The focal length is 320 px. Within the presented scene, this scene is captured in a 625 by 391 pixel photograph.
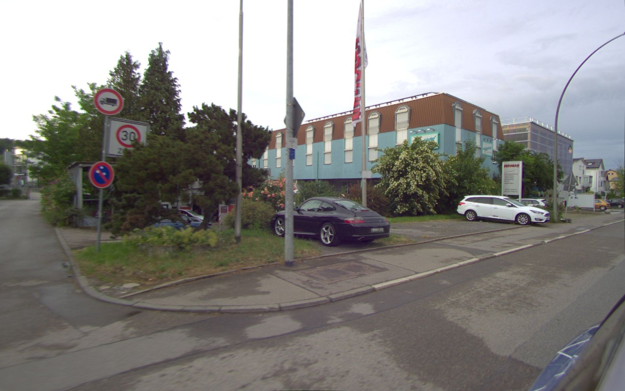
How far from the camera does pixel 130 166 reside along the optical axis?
6.81m

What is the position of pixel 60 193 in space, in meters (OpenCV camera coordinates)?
(-11.22, 0.06, 14.60)

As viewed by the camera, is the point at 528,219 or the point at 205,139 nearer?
the point at 205,139

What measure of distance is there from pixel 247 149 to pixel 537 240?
9911mm

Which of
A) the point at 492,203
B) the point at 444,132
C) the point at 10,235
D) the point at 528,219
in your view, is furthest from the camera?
the point at 444,132

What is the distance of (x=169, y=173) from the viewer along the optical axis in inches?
291

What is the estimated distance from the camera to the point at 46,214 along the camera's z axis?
14.4 meters

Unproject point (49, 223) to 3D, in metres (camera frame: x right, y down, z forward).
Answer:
(-11.82, 1.40, 14.74)

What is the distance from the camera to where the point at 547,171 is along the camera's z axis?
33.9 metres

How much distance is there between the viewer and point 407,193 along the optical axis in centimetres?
2174

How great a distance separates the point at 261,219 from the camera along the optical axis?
11.4 m

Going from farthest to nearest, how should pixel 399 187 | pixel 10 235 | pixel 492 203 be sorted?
pixel 399 187 > pixel 492 203 > pixel 10 235

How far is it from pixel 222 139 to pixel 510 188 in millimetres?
19012

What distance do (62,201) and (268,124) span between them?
12.1 meters

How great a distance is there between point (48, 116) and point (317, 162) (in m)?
28.5

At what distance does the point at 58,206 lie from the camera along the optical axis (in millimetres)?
15040

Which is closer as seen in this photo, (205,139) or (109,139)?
(205,139)

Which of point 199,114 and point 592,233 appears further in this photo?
point 592,233

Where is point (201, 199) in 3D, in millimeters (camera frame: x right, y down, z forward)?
(-2239, 155, 6794)

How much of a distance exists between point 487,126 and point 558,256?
3288 cm

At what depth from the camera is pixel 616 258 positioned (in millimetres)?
8060

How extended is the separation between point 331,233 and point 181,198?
153 inches

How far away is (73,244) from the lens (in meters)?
8.90
